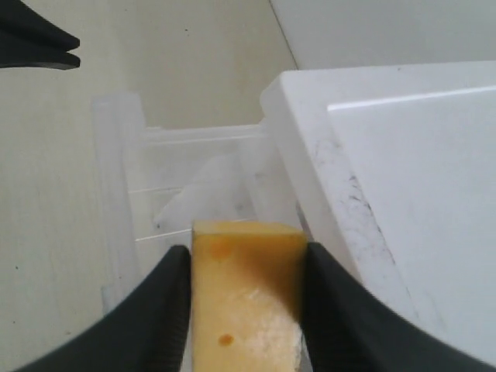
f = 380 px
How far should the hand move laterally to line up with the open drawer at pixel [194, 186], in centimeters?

4.9 cm to the left, roughly.

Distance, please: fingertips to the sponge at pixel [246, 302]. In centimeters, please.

Looks like 1.4 cm.

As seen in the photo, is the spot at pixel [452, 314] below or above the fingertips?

In the photo, the spot at pixel [452, 314] is below the fingertips.

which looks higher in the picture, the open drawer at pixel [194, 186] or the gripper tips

The open drawer at pixel [194, 186] is higher in the picture.

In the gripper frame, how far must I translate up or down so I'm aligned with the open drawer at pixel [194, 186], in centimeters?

It's 8.0 cm down in the gripper's frame.

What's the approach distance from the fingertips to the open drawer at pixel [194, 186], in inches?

10.1 in ahead.

